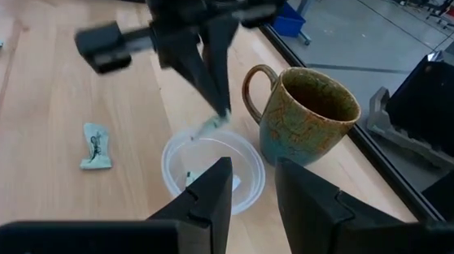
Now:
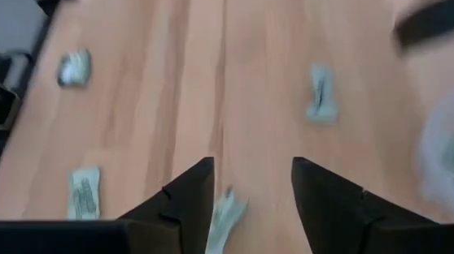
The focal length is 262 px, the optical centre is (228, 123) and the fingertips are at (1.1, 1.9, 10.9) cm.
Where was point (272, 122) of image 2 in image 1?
[44, 174]
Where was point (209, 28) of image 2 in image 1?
out of view
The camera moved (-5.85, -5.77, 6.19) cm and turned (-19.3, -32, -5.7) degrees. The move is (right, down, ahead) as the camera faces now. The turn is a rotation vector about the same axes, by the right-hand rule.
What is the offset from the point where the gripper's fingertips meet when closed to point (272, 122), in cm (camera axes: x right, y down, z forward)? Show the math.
Match in image 1: (44, 174)
Lens distortion: small
With the camera's turn undone = (44, 174) rotated by (19.3, 32, 5.7) degrees = (215, 73)
Parallax in x = 215 - 272 = -57 px
Pixels from centre = 215 - 228 = -13 px
Depth = (focal length × move right - pixels from centre × move ahead) / parallax = (262 × (-5.85) - (-13) × 6.19) / (-57) = (-1532.7 - (-80.47)) / (-57) = -1452.23 / (-57) = 25.5 cm
Right of the camera = (x - centre x) × depth / focal length = (272 - 228) × 25.5 / 262 = 4.3 cm
Down from the camera = (y - centre y) × depth / focal length = (122 - 123) × 25.5 / 262 = -0.1 cm
Offset = (right, down, depth) - fingertips = (4.3, -0.1, 25.5) - (1.1, 1.9, 10.9) = (3.2, -2.0, 14.6) cm
Would closing now pinch that exact spot? no
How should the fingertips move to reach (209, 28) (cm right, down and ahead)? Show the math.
Match in image 1: out of view, so can't triangulate
Estimated depth ≈ 31.2 cm
Right of the camera = (x - centre x) × depth / focal length = (209 - 228) × 31.2 / 262 = -2.3 cm
Down from the camera = (y - centre y) × depth / focal length = (28 - 123) × 31.2 / 262 = -11.3 cm
Offset = (right, down, depth) - fingertips = (-2.3, -11.3, 31.2) - (1.1, 1.9, 10.9) = (-3.4, -13.2, 20.3) cm
Would closing now pinch that exact spot? no
